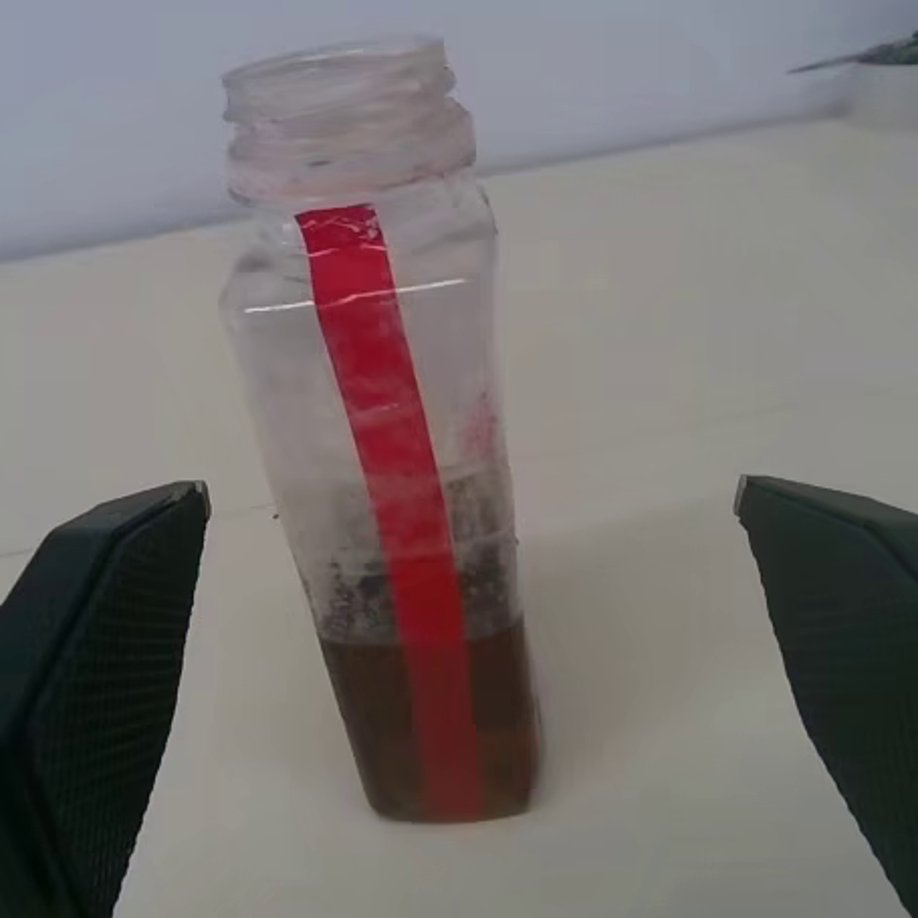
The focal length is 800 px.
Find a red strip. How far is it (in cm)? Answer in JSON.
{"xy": [360, 317], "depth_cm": 12.6}
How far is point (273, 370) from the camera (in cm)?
13.3
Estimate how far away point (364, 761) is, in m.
0.18
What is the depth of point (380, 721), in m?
0.17
